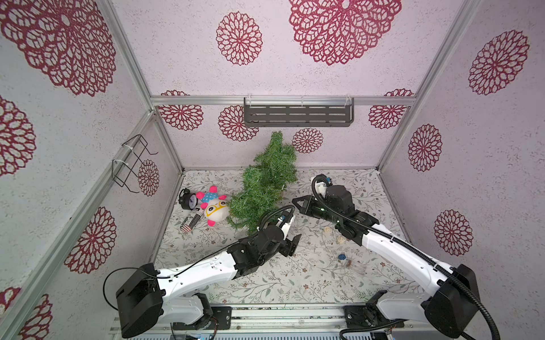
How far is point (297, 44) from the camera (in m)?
0.792
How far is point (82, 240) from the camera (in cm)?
63.1
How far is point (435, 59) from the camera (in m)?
0.825
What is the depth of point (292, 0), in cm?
70.0
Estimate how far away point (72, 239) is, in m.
0.564
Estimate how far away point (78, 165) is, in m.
0.618
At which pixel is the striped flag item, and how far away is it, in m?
(188, 225), 0.965 m
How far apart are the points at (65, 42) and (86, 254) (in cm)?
60.4
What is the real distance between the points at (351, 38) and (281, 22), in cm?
26.7
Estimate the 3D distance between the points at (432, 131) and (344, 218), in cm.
64.6
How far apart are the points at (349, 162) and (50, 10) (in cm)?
129.8
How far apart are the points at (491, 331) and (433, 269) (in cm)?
11.5
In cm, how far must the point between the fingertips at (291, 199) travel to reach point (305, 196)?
6.6
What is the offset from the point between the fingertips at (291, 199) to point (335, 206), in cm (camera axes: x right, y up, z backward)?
11.1, -1.1, 16.8
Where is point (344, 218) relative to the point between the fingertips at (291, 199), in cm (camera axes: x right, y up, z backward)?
13.3, -4.6, 16.9
